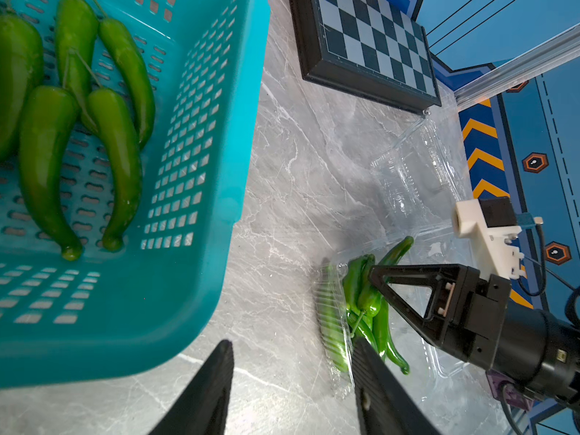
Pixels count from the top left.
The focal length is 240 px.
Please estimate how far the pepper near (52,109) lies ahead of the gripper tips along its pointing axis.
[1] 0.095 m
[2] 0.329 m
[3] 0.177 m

1

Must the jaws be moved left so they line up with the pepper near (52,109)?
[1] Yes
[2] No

1

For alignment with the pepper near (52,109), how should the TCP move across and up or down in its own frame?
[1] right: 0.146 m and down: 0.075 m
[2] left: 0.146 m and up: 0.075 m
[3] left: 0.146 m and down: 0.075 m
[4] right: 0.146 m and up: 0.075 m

2

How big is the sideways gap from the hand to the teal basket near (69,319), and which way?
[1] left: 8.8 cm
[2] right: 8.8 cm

1

